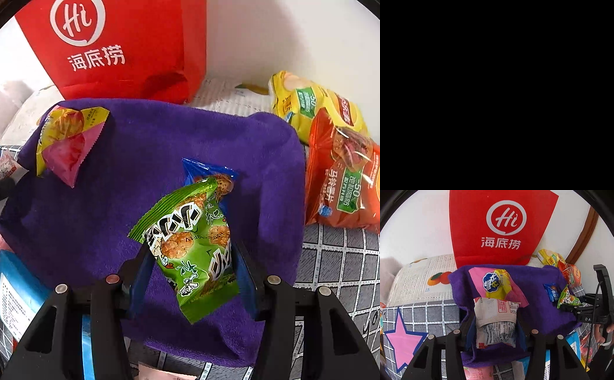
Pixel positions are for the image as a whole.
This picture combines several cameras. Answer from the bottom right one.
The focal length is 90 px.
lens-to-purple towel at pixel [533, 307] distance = 20.5 cm
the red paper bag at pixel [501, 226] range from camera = 15.0 cm
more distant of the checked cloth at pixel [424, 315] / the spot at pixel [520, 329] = the checked cloth at pixel [424, 315]
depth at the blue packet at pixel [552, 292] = 22.9 cm
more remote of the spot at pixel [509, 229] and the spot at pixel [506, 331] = the spot at pixel [509, 229]
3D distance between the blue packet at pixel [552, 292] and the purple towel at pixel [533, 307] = 8.6 cm
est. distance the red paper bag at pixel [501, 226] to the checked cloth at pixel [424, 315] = 25.4 cm
